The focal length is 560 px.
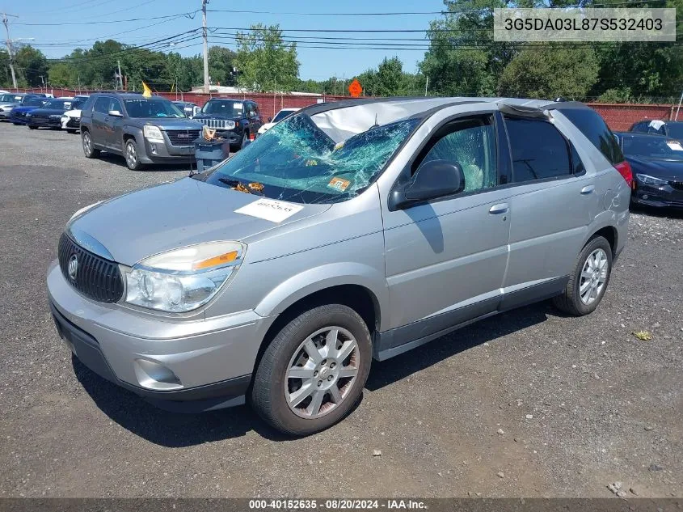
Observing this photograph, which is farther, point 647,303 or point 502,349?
point 647,303

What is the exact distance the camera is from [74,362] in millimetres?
4031

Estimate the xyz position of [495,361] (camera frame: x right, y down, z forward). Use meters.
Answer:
(1.20, 0.83, 4.37)

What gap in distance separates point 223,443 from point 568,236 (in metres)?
3.19

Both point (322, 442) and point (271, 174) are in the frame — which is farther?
point (271, 174)

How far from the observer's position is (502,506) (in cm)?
284

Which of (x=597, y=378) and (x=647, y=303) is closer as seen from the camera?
(x=597, y=378)

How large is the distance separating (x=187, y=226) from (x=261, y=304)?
2.16ft

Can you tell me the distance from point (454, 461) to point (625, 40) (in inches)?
1871

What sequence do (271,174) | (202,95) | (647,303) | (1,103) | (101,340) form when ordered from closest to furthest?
(101,340) → (271,174) → (647,303) → (1,103) → (202,95)

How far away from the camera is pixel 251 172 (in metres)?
4.09

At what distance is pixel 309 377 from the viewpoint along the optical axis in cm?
322

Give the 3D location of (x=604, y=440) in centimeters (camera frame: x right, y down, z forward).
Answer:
(160, 112, 341)

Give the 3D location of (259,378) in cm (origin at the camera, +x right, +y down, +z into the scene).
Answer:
(-45, 66, 303)

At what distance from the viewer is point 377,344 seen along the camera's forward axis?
3.54 m

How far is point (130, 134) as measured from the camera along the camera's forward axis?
43.9ft

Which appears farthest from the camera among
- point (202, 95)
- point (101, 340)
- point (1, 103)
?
point (202, 95)

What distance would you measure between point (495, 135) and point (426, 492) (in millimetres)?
2553

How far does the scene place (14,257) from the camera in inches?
247

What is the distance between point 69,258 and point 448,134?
258 centimetres

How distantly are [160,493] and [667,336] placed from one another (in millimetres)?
4363

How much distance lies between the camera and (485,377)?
4.12 m

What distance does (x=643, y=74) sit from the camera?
1721 inches
